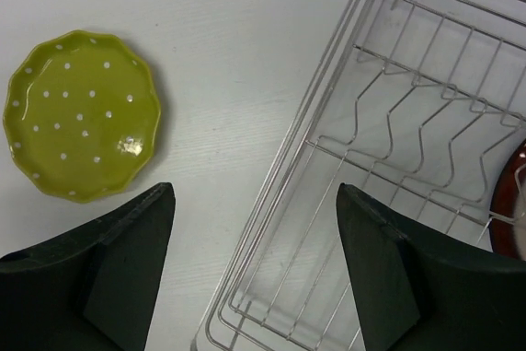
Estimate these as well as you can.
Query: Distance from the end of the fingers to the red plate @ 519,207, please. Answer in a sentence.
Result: Measured at the fingertips, my distance to the red plate @ 519,207 is 31.8 cm.
